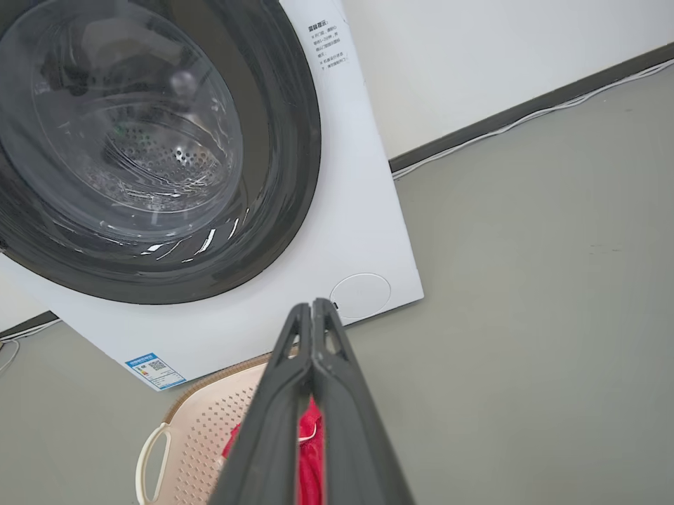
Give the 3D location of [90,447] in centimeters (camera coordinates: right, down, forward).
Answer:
(-54.1, 43.3, 70.3)

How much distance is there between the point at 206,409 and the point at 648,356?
641 mm

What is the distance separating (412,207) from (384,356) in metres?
0.401

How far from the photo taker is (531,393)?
19.72 inches

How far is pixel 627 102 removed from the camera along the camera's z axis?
34.24 inches

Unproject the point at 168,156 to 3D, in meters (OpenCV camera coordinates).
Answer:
(-0.243, -0.140, 0.480)

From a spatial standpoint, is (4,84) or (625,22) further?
(625,22)

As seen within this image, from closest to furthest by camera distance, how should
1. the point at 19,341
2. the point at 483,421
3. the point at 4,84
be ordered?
the point at 4,84 → the point at 483,421 → the point at 19,341

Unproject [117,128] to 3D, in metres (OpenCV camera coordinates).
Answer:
(-0.300, -0.171, 0.445)

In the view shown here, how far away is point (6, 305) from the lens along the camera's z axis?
1.113 meters

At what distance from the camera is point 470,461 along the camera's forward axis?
46.5 centimetres

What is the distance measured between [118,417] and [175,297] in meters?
0.419

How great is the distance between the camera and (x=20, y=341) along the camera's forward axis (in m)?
1.130

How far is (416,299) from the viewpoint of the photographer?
68.1cm

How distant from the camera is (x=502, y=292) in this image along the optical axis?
0.628 meters

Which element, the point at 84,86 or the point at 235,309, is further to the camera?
the point at 235,309

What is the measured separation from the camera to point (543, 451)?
17.65 inches

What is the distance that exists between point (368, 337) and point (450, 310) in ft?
0.508

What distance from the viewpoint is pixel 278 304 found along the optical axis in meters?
0.629

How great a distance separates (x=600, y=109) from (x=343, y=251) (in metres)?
0.792

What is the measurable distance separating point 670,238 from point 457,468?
0.513 metres

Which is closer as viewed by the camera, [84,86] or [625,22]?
[84,86]

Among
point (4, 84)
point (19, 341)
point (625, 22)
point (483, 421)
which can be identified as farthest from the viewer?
point (19, 341)
